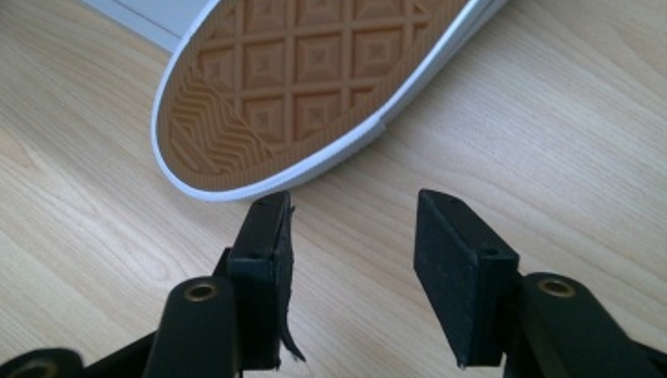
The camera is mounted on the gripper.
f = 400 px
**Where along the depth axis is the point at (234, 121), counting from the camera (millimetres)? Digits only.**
172

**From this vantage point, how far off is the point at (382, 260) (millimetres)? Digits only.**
200

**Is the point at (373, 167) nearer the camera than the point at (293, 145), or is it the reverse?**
point at (293, 145)

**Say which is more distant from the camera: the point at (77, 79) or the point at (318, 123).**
point at (77, 79)

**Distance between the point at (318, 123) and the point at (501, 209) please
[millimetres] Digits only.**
105

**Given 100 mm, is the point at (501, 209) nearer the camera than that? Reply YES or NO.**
NO

